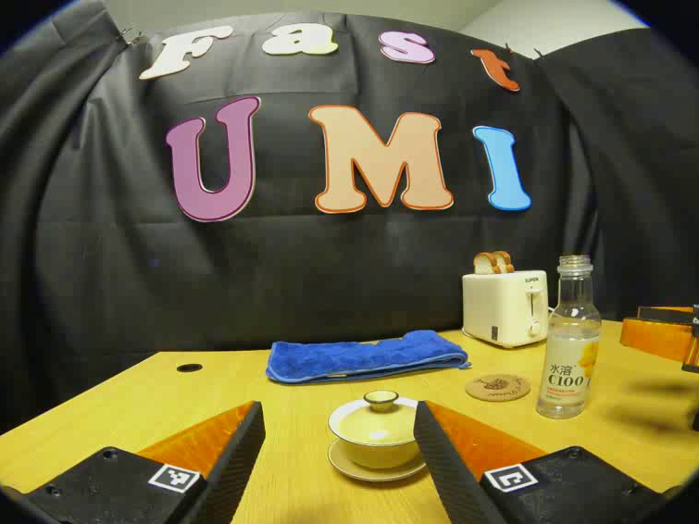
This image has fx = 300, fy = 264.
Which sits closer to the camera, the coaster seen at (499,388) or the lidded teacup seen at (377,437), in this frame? the lidded teacup
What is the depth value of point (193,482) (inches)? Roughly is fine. 2 inches
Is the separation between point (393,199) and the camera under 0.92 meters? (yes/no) yes
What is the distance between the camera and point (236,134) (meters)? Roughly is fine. 0.61 meters
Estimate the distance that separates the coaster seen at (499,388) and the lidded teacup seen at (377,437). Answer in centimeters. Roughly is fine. 24 centimeters
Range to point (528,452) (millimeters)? 75 millimeters
